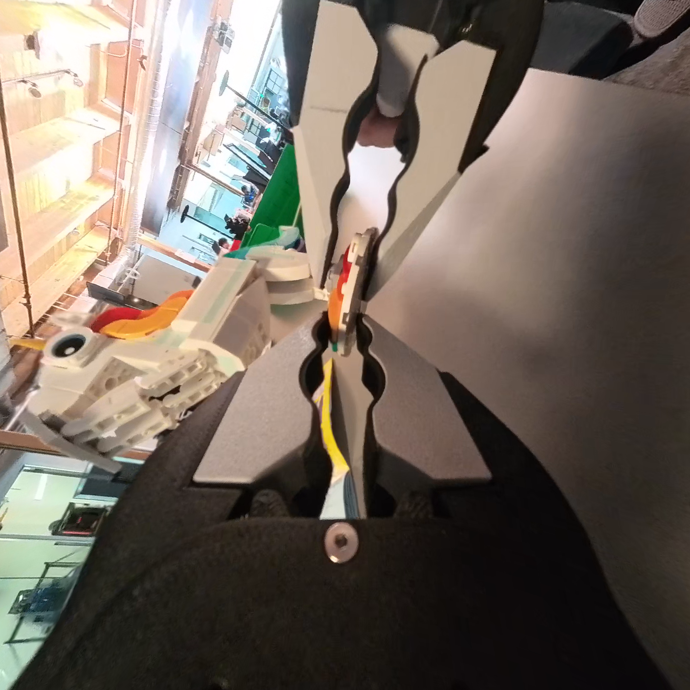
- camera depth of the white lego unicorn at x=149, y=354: 109 millimeters.
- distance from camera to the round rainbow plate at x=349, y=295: 117 millimeters.
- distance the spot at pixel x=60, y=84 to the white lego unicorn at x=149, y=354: 5924 millimeters.
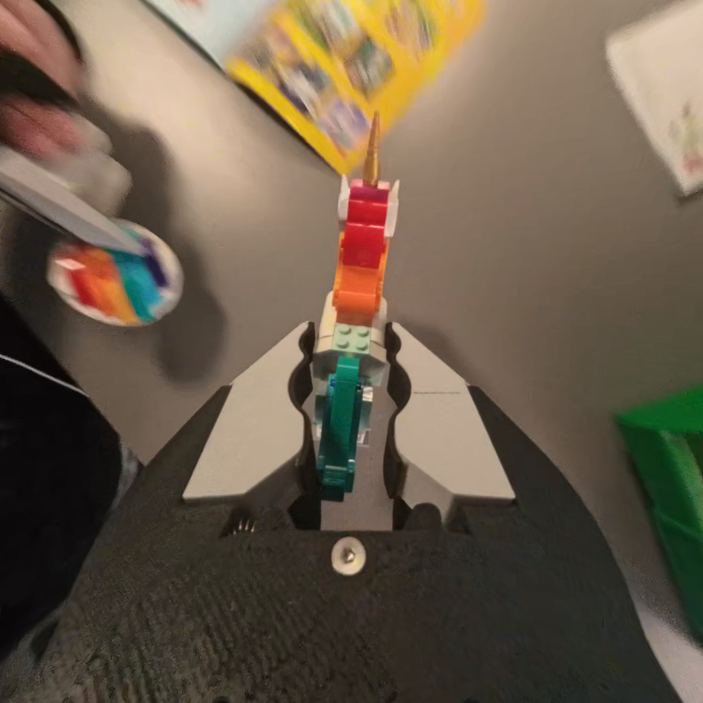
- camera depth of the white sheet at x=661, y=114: 224 millimeters.
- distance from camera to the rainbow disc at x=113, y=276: 176 millimeters.
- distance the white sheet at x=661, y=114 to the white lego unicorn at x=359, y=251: 286 millimeters.
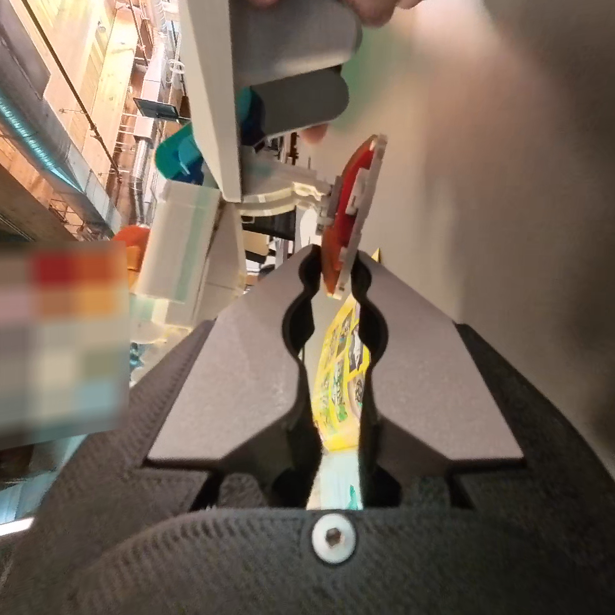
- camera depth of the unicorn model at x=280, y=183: 132 millimeters.
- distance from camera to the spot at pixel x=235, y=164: 122 millimeters.
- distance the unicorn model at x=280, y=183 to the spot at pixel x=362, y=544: 113 millimeters.
